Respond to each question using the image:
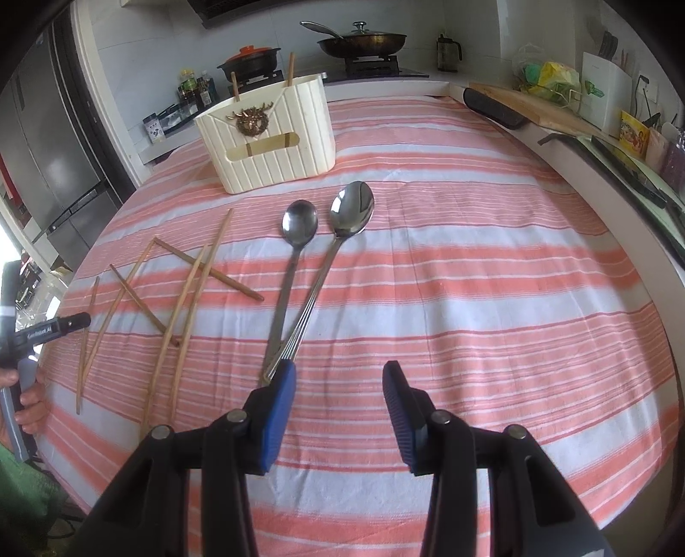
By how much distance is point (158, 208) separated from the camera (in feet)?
1.208

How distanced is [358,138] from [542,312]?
0.364m

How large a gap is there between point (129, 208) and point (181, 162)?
19.0cm

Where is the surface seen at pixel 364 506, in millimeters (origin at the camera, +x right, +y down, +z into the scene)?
(14, 113, 108)

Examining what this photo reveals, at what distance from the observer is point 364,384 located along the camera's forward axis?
0.154 meters

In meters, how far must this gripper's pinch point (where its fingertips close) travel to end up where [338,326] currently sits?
0.055

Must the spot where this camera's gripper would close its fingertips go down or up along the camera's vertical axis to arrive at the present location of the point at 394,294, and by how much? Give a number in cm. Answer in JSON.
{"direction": "up", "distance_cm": 3.8}

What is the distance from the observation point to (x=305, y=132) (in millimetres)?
265

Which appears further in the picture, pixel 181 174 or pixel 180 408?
pixel 181 174

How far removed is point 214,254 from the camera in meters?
0.249

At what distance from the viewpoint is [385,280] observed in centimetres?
20.0

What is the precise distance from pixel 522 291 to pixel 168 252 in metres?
0.377

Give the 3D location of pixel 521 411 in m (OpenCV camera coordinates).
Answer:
(0.113, 0.071, 0.122)

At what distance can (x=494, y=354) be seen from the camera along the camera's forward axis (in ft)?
0.488

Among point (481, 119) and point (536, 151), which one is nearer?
point (536, 151)

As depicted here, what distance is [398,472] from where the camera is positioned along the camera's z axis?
0.386ft

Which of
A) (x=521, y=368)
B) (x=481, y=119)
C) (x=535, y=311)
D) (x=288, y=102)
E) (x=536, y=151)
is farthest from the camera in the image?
(x=481, y=119)

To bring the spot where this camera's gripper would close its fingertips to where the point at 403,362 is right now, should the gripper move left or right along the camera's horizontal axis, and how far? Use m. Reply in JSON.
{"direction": "right", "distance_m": 0.040}

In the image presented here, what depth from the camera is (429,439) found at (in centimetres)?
7.0

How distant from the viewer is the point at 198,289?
0.728ft

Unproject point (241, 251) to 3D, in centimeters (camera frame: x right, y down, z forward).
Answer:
(-9.6, -4.4, 24.6)

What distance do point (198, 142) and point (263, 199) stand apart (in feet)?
1.863

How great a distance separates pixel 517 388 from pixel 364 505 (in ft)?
0.382

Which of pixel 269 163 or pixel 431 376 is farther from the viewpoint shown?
pixel 269 163

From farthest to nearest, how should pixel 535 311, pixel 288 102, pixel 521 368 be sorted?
1. pixel 288 102
2. pixel 535 311
3. pixel 521 368

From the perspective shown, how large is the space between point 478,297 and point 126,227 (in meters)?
0.554

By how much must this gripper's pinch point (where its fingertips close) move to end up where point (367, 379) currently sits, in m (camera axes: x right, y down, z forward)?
(0.017, 0.014, 0.026)
